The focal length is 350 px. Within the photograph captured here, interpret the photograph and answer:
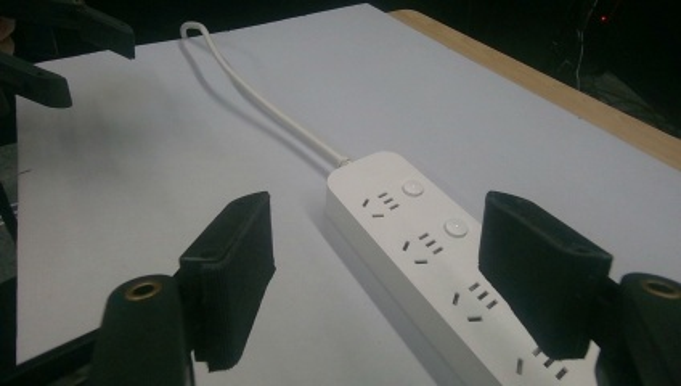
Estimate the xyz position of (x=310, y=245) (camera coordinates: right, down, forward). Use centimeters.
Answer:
(-2.1, 3.7, 25.0)

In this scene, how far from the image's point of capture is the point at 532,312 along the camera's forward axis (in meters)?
0.080

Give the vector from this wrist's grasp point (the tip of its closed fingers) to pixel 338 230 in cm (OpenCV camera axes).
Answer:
(-1.0, 2.2, 14.6)

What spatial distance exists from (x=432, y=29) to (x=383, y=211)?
44.3cm

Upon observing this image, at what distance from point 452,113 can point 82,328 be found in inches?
14.04

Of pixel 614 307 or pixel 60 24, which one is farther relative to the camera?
pixel 60 24

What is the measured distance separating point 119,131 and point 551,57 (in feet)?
6.968

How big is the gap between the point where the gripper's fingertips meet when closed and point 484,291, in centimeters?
11.8

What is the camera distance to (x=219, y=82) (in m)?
0.397

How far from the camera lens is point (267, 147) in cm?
32.3

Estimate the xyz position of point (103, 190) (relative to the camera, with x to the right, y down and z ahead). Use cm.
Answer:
(-18.8, -0.2, 27.7)

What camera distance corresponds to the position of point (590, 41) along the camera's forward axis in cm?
180.8

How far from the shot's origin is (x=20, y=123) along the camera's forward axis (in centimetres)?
33.0

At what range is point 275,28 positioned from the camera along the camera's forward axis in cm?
51.2

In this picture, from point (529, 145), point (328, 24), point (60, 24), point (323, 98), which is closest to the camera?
point (60, 24)

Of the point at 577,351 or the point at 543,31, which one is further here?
the point at 543,31

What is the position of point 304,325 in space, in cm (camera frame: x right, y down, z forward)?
(-2.1, 8.0, 20.9)

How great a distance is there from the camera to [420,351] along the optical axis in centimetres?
20.1

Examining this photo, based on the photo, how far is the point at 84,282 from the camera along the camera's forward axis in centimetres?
22.2

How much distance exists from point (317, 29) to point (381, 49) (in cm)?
10.7

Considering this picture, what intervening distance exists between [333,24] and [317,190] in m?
0.348

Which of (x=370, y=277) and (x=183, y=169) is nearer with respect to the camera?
(x=370, y=277)

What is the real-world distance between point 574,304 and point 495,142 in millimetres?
297

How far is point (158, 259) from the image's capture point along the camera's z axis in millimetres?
235

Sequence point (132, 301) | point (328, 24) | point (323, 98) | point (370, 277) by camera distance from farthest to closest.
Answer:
1. point (328, 24)
2. point (323, 98)
3. point (370, 277)
4. point (132, 301)

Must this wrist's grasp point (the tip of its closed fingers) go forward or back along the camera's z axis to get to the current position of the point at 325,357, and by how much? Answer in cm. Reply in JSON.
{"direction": "forward", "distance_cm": 8.4}

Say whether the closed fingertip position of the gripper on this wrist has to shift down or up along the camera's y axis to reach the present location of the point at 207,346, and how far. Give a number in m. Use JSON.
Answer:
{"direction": "down", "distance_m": 0.024}
